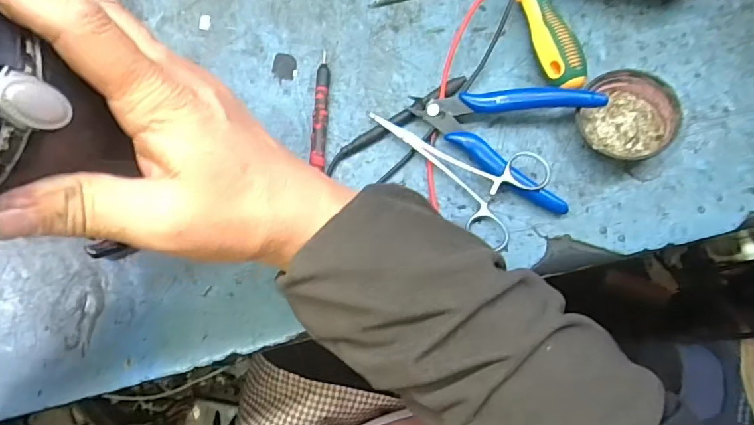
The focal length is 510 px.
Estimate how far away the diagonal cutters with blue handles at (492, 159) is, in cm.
34.3
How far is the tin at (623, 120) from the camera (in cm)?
34.2
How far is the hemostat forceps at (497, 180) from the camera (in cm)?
34.5
